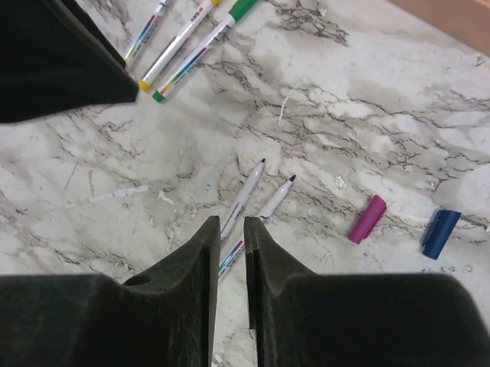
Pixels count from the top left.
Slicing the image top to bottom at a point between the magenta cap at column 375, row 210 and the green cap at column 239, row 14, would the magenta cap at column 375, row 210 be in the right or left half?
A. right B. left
A
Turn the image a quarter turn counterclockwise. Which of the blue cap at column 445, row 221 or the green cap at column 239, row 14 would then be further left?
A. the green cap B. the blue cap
A
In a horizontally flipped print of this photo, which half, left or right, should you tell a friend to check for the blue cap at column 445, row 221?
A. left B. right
A
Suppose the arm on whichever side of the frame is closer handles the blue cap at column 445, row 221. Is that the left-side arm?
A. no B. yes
A
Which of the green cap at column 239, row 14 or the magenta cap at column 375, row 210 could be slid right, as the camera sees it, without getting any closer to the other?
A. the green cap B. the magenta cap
B
